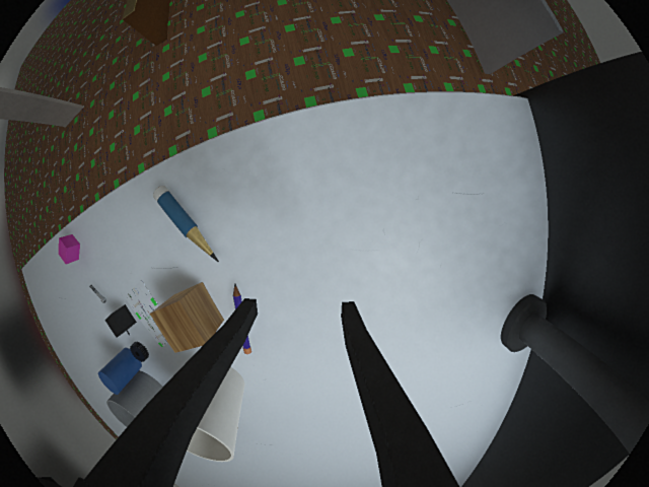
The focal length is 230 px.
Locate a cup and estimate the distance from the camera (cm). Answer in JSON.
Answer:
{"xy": [220, 421], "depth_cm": 16.2}

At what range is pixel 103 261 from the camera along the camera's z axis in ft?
0.704

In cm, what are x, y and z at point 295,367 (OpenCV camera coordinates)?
(-3.4, 14.7, 24.5)

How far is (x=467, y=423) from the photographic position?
0.295 m

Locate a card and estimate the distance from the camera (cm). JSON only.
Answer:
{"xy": [143, 307], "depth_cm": 22.8}

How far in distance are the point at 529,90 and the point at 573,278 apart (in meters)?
0.252

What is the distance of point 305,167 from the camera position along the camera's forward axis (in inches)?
7.85

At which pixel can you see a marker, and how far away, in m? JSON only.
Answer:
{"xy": [182, 219], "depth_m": 0.191}

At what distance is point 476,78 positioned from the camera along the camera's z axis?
3.026 ft

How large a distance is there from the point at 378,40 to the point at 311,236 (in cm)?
132.7

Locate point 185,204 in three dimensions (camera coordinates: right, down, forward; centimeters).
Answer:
(-14.2, -4.0, 20.4)

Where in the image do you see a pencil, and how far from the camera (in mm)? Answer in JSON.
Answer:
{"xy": [237, 301], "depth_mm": 216}

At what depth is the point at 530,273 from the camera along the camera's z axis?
8.96 inches

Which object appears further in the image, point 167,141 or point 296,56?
point 167,141

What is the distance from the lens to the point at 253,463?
31.0 cm

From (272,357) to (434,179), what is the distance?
0.857ft

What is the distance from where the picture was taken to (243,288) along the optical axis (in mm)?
223

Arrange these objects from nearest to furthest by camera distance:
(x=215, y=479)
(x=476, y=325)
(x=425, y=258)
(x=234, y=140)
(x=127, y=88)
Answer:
(x=234, y=140) → (x=425, y=258) → (x=476, y=325) → (x=215, y=479) → (x=127, y=88)

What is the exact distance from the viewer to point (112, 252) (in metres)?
0.212

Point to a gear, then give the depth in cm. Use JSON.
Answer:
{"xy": [139, 351], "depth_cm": 23.1}

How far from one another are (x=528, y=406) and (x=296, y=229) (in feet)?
1.744

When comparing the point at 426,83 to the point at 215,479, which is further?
the point at 426,83

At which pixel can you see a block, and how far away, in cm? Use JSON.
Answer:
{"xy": [188, 319], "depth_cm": 17.7}
